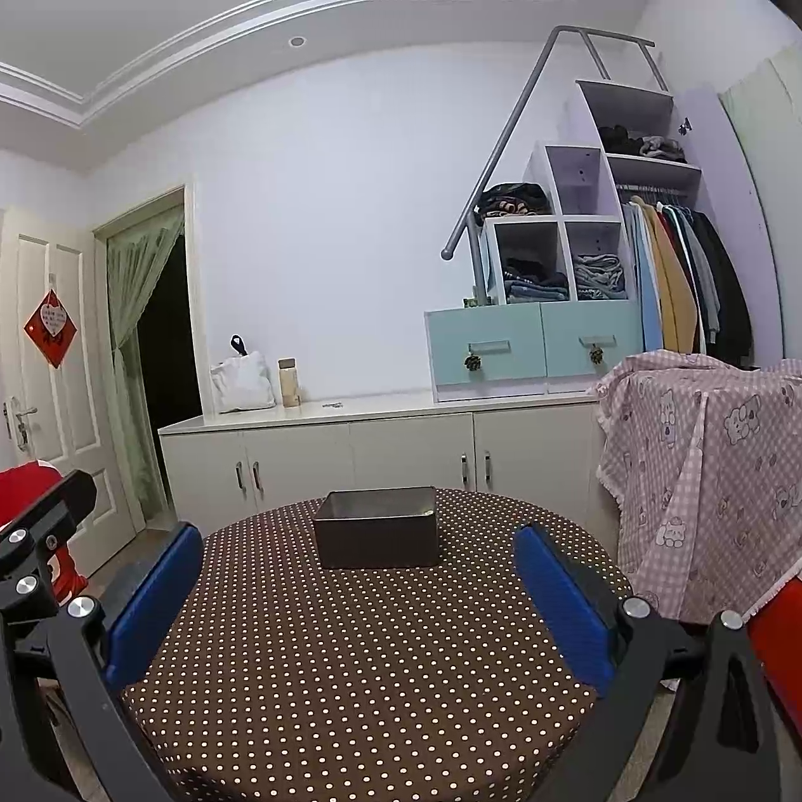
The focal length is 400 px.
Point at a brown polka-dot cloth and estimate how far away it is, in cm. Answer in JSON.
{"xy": [348, 665], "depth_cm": 28.0}
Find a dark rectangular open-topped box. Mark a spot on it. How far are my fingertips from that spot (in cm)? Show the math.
Where the fingertips would meet: at (360, 525), depth: about 12.9 cm
Dark rectangular open-topped box: at (375, 537), depth: about 43.1 cm
Ahead = object depth - fingertip depth = 43.1 - 12.9 = 30.2 cm
Right of the fingertips: about 1.9 cm
Down from the fingertips: about 10.0 cm
Straight-line distance = sqrt(ahead^2 + right^2 + down^2) = sqrt(30.2^2 + 1.9^2 + 10.0^2) = 31.9 cm
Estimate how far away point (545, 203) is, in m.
1.06
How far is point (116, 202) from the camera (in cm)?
183.4
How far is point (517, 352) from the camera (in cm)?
113.6
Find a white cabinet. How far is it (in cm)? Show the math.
Location: (360, 457)
Edges: (353, 457), (473, 449)
Size in pixels = sqrt((473 - 353)^2 + (457 - 449)^2) = 120 px
Real size: about 36.6 cm
Depth = focal length * real size / size in pixels = 400 * 36.6 / 120 = 122.0 cm
